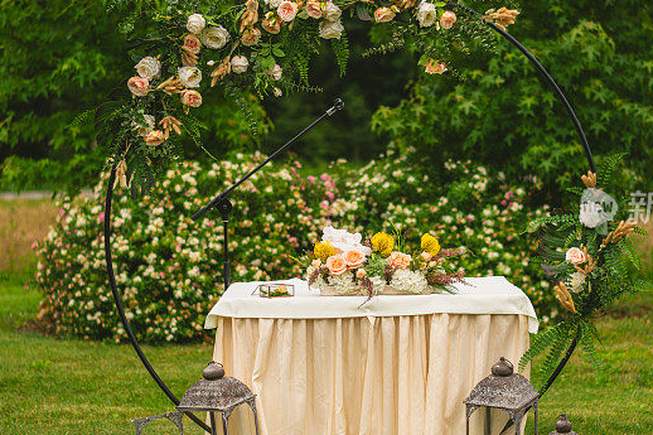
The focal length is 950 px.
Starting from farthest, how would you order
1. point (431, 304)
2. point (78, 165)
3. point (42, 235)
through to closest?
point (42, 235)
point (78, 165)
point (431, 304)

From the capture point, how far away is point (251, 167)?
8951 millimetres

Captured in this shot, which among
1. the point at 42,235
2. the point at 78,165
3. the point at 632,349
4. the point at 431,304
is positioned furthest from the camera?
the point at 42,235

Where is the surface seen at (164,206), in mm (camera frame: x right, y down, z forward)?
(-1478, -104, 8728)

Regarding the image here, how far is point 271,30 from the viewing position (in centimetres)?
505

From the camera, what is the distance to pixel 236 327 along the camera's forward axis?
4.74 metres

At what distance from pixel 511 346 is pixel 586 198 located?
854mm

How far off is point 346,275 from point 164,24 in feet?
5.40

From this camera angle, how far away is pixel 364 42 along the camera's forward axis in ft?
83.2

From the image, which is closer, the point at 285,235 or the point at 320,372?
the point at 320,372

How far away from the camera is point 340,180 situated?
9.85 m

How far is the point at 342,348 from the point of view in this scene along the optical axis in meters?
4.75

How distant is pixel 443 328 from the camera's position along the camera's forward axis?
15.4ft

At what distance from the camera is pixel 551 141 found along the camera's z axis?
902 centimetres

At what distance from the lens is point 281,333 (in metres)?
4.71

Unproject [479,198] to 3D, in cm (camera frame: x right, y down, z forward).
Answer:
(150, -18, 925)

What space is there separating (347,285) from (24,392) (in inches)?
135

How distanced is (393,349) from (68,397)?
313 centimetres

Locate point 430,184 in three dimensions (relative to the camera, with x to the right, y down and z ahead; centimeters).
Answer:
(105, -33, 955)

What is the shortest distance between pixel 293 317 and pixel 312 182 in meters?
4.80

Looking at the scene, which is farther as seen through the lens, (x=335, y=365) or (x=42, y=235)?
(x=42, y=235)

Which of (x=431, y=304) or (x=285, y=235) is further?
(x=285, y=235)

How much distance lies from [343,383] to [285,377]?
0.97 feet
